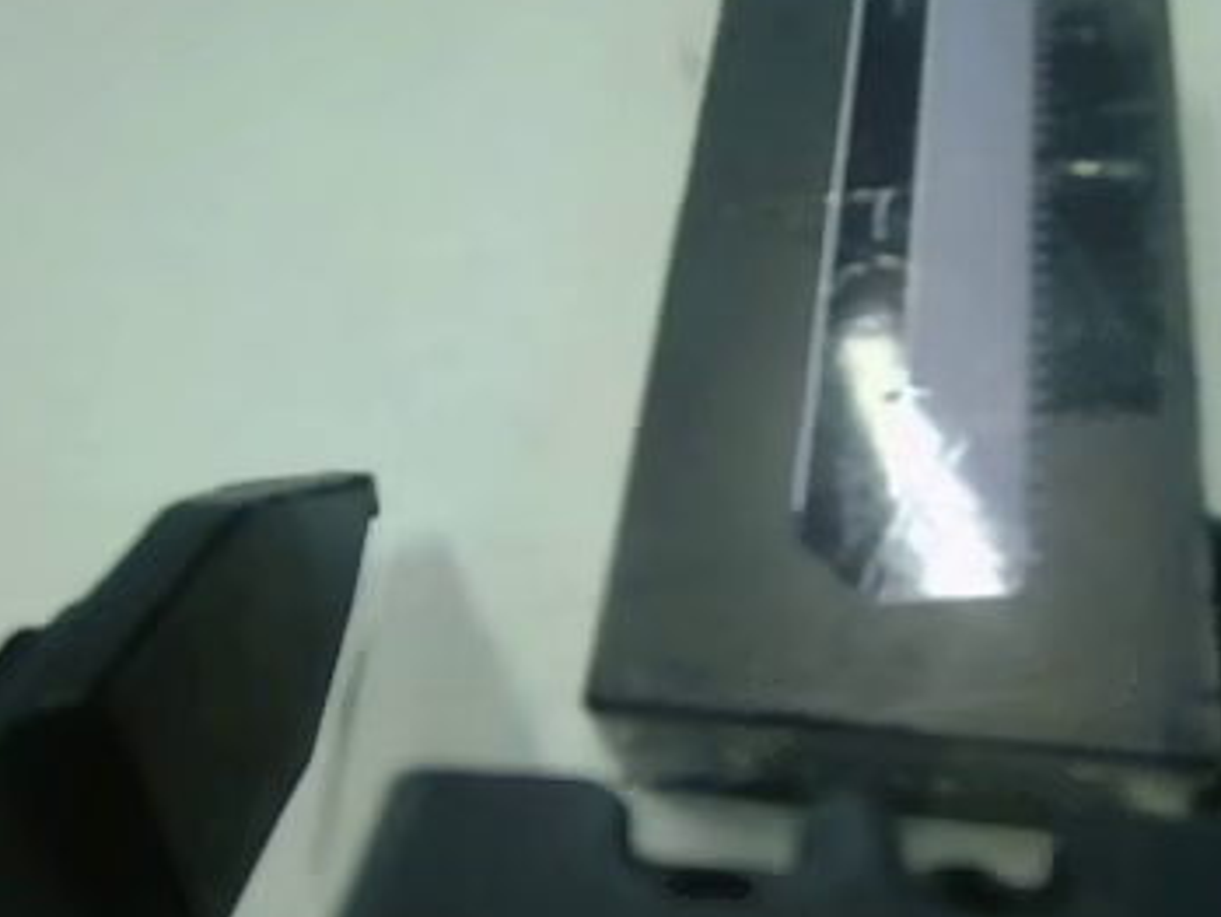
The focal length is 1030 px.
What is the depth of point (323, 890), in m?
0.10
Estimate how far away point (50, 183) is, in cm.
14.7
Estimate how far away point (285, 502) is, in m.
0.09
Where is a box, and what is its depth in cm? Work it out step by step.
Position in the image: (911, 561)
Opposite edges: (659, 345), (1190, 367)
Apparent size = √((1190 - 659)² + (367 - 345)²) = 531 px
Real size ≈ 5.4 cm
Depth = focal length × real size / apparent size = 1030 × 5.4 / 531 = 10.5 cm
